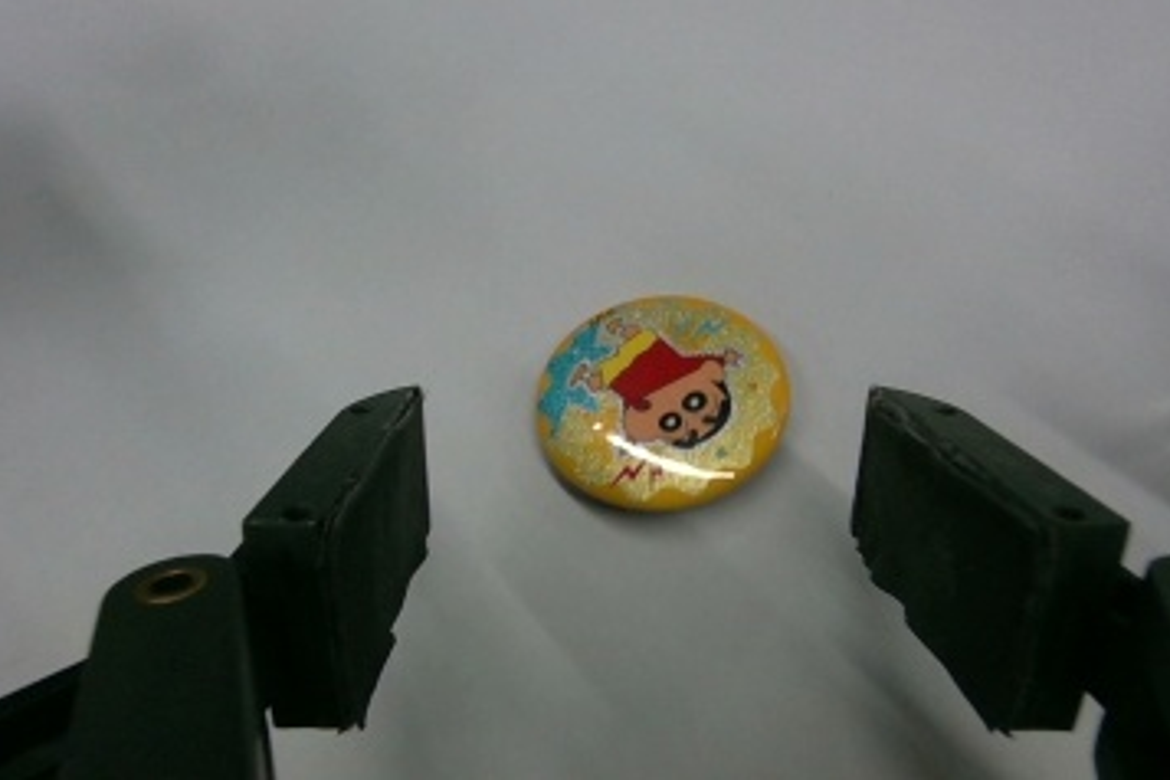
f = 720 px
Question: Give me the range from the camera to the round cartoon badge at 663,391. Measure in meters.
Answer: 0.122 m

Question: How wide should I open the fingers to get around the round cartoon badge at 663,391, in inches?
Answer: 1.7 in

